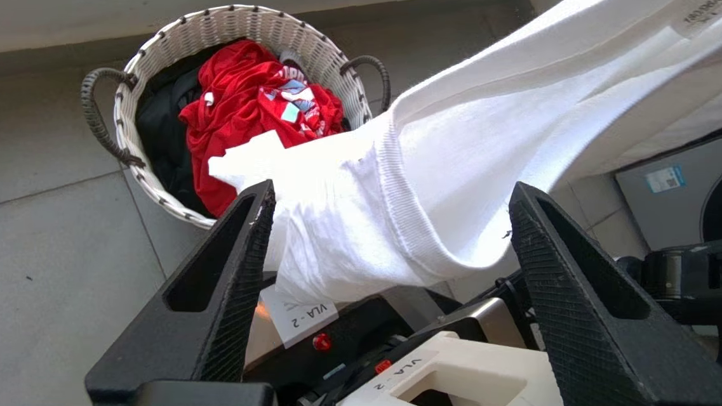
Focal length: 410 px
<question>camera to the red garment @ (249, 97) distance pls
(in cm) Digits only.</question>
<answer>63.8</answer>
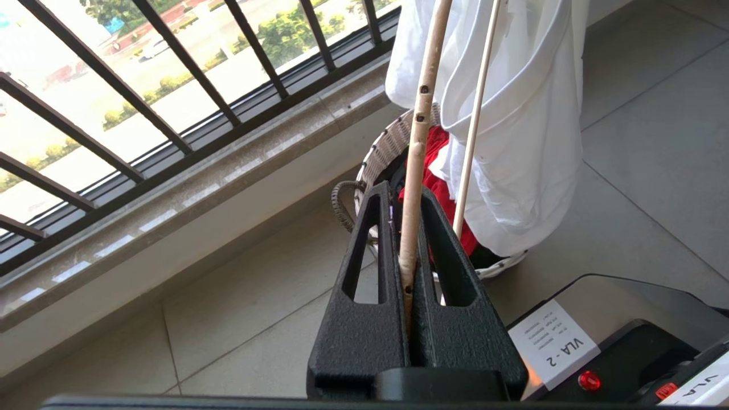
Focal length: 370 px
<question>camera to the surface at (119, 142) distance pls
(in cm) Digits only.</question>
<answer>90.6</answer>
